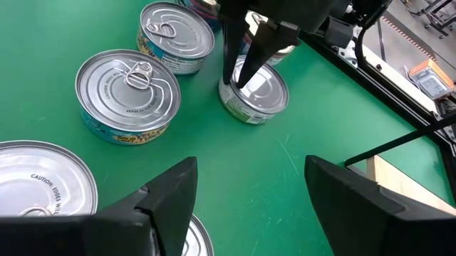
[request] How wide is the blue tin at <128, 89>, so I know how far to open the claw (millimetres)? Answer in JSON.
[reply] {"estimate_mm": 84}
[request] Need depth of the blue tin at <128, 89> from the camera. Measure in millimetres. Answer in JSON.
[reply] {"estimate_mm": 203}
